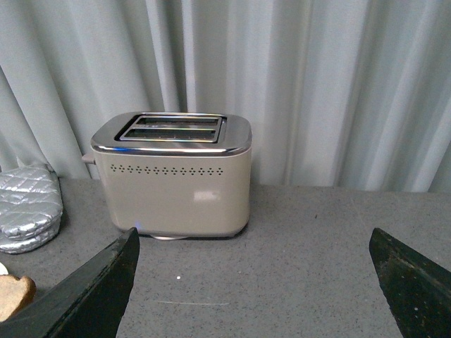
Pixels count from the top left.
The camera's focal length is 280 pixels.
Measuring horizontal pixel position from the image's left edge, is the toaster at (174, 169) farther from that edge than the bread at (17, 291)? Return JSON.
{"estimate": "yes"}

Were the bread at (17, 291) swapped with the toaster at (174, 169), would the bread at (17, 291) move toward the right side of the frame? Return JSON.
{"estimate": "yes"}

